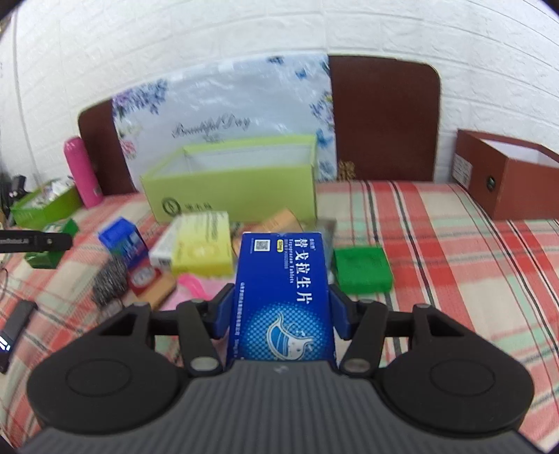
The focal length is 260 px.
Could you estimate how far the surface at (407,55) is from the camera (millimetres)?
Somewhere near 365 millimetres.

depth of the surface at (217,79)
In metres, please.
It's roughly 0.425 metres from the lens.

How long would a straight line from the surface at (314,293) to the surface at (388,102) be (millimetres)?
Roughly 422 millimetres in a straight line.

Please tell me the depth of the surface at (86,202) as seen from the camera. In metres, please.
About 0.554 metres.

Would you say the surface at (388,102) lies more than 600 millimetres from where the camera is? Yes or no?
no

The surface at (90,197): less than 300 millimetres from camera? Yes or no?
no

